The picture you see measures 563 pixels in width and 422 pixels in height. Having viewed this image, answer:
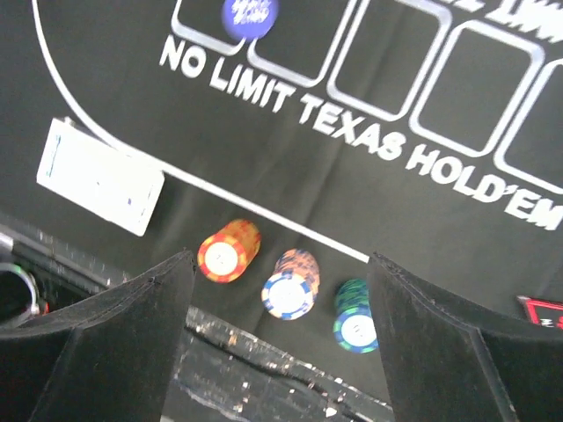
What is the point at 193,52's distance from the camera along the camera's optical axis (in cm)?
32.1

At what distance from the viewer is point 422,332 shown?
0.294 feet

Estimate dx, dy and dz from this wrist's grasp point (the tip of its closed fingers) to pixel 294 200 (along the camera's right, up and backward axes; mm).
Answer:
(13, 33, -183)

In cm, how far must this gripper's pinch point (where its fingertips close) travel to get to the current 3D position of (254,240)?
17.7

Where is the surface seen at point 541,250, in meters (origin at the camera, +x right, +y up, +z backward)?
(0.231, -0.032, -0.304)

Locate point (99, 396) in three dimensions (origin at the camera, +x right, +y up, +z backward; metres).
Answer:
(-0.039, -0.039, -0.074)

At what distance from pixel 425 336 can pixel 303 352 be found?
11.71 inches

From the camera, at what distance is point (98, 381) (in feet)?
0.240

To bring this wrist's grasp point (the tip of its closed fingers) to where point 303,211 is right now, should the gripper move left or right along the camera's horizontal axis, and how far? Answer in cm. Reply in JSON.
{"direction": "right", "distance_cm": 2.3}

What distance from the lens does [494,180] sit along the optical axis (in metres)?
0.299

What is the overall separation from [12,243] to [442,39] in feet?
1.647

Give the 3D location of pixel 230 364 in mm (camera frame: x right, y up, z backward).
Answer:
(-58, -169, -386)

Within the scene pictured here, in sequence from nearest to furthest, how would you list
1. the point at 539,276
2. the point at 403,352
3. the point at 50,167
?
the point at 403,352
the point at 539,276
the point at 50,167

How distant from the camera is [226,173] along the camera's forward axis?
1.110 ft

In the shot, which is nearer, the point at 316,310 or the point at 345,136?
the point at 345,136

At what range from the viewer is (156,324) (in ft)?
0.347

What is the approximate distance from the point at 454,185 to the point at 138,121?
0.307 m

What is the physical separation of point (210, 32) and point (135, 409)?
1.031 feet

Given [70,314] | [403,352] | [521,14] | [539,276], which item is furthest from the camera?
[539,276]

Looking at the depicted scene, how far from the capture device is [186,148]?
1.116ft

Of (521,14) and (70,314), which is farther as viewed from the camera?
(521,14)

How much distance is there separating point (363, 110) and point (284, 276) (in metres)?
0.161

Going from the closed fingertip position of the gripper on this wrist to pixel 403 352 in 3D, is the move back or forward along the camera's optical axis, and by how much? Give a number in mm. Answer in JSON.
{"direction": "back", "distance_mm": 45}

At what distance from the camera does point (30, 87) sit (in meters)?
0.356

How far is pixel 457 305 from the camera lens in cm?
8.8

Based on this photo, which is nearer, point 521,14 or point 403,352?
point 403,352

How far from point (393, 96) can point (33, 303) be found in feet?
1.458
